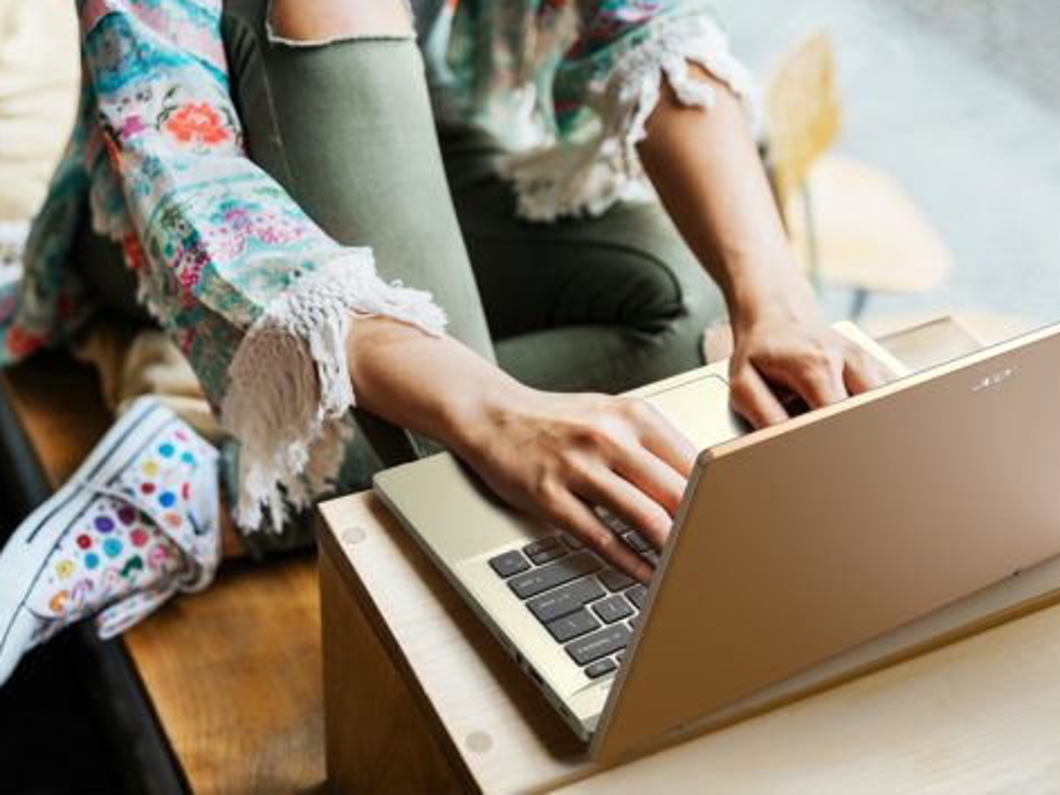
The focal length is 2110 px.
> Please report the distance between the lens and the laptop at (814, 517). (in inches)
33.9 inches.
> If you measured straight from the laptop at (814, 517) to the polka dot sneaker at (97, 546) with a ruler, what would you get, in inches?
23.3 inches.
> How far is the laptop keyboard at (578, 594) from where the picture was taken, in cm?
95.5 centimeters.
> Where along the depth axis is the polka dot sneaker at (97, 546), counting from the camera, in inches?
51.3 inches.
